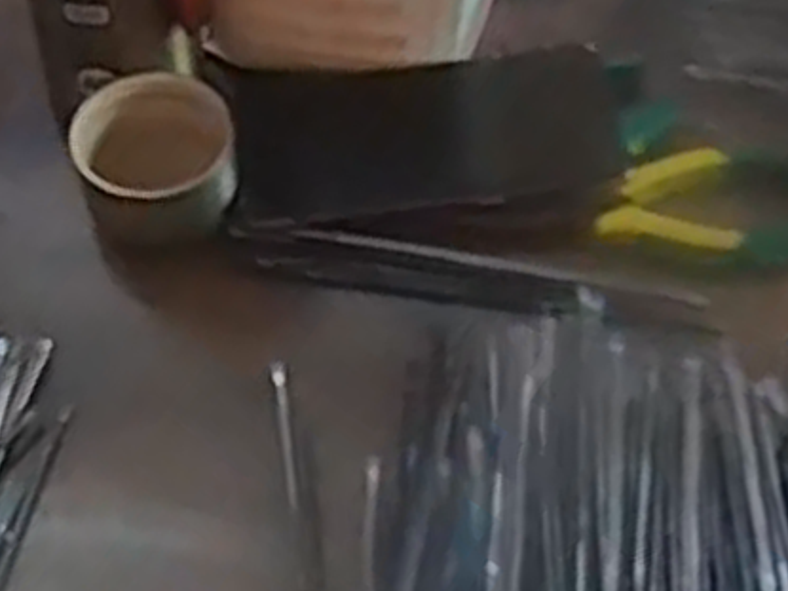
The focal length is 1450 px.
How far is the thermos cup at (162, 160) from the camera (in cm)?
58.1
